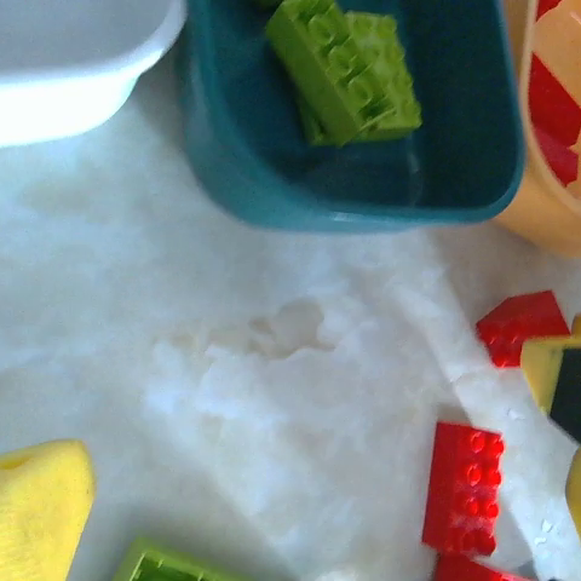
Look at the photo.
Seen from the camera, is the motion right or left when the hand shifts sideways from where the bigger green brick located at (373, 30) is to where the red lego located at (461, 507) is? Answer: right
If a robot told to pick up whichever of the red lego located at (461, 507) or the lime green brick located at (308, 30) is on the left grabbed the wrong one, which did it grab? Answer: the red lego
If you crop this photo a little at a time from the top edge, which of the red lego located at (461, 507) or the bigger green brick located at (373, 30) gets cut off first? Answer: the bigger green brick
